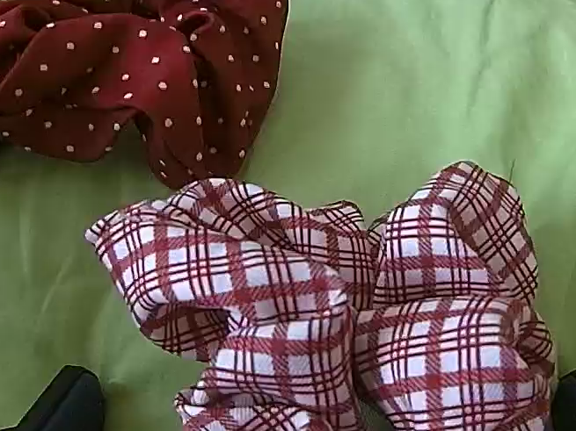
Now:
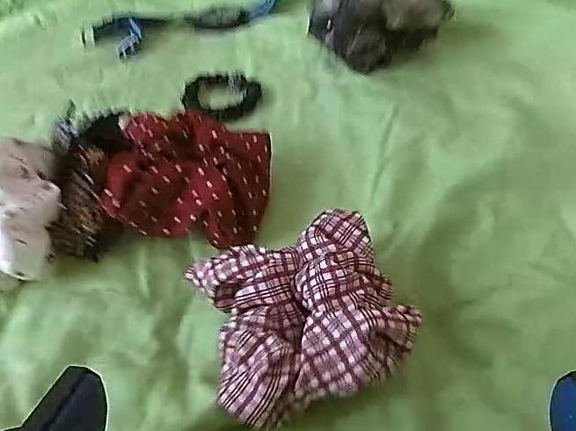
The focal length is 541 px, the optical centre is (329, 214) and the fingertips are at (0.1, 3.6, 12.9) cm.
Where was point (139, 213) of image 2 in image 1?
[14, 111]
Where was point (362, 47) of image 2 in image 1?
out of view
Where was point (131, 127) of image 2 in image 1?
out of view
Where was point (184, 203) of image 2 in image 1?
[103, 94]
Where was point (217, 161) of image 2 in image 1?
[184, 19]
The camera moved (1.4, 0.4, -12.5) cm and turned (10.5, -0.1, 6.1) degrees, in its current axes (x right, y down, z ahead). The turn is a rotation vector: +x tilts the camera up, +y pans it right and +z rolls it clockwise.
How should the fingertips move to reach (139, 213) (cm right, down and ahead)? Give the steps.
Same point in image 1: (14, 111)
Lens distortion: too large to triangulate
Estimated depth: about 23.5 cm
Right of the camera: about -8.6 cm
Down from the camera: about 0.0 cm
Offset = (right, down, depth) - fingertips = (-8.6, 0.0, 23.5) - (0.1, 3.6, 12.9) = (-8.7, -3.6, 10.6) cm
Between the fingers? no
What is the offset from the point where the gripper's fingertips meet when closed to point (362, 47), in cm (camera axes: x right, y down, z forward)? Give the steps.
Same point in image 1: out of view, so can't triangulate
Estimated depth: about 33.5 cm
Right of the camera: about 2.2 cm
Down from the camera: about -10.7 cm
Offset = (right, down, depth) - fingertips = (2.2, -10.7, 33.5) - (0.1, 3.6, 12.9) = (2.1, -14.3, 20.6) cm
Between the fingers? no
